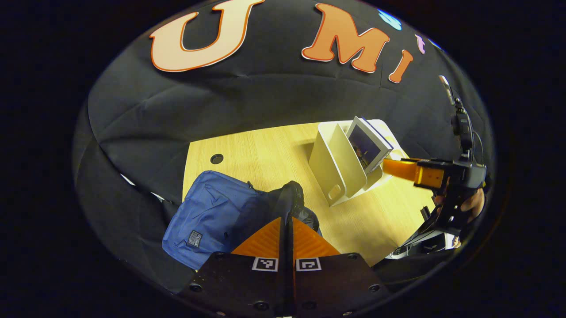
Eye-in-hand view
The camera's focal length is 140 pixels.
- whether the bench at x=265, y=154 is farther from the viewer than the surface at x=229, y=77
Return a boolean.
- True
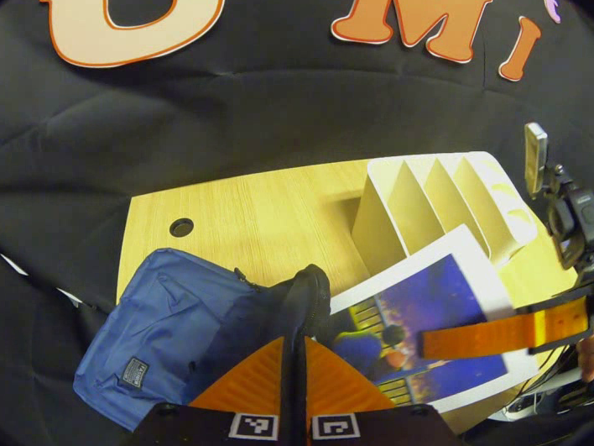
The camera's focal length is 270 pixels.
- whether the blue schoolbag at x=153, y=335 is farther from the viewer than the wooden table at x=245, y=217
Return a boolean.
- False
